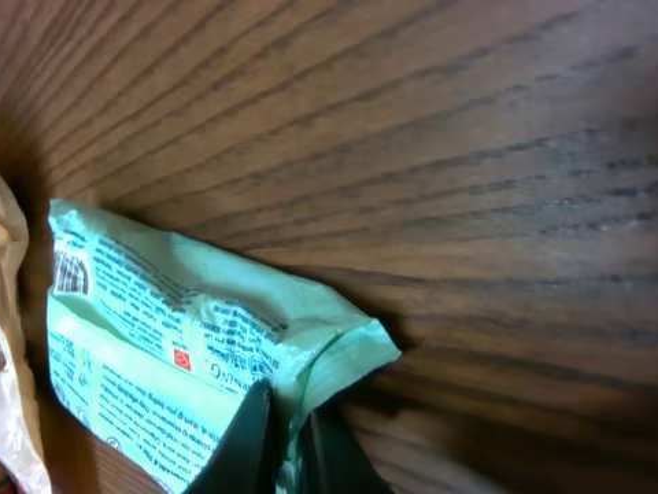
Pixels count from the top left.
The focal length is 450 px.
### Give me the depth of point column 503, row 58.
2.9 in

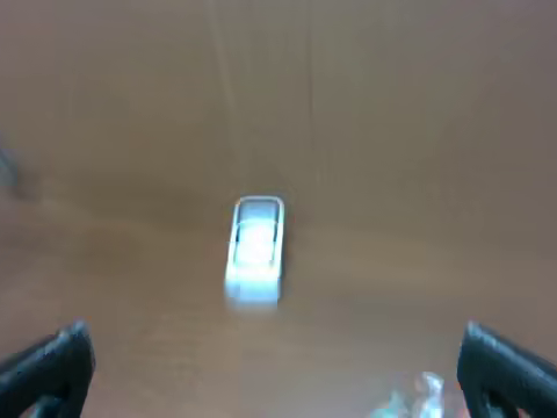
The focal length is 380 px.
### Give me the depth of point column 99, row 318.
25.2 in

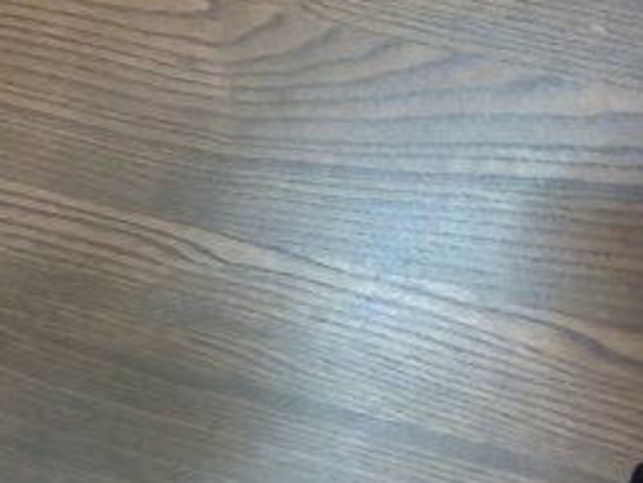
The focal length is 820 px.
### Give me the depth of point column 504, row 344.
17.1 in

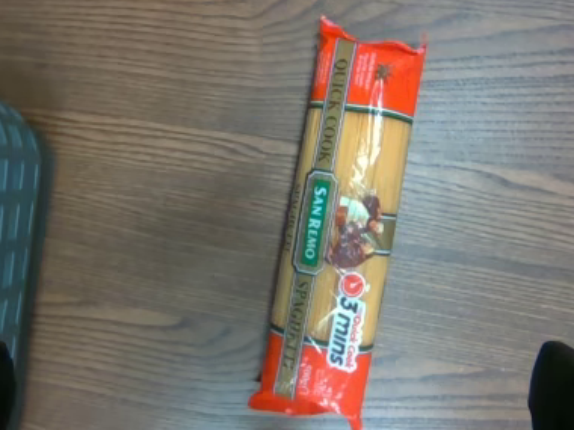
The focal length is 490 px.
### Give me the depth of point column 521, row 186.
15.8 in

